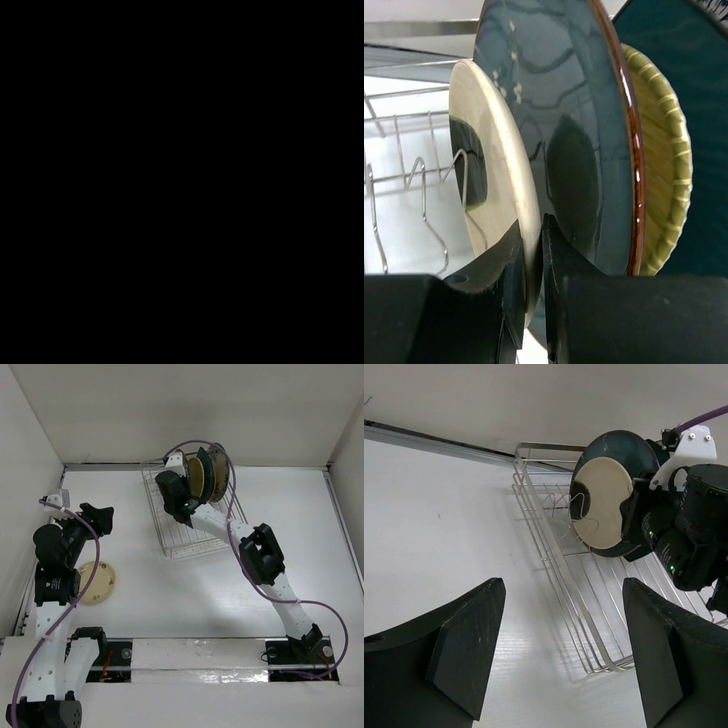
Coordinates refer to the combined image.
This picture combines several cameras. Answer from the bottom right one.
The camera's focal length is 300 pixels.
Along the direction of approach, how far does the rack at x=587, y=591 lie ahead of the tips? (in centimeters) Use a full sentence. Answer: The along-axis distance from the fingertips to the rack at x=587, y=591 works out to 19.3 centimeters.
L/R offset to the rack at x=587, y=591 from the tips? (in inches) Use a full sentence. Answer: I need to move sideways to line up with the rack at x=587, y=591, and the move is 1.2 inches to the right.
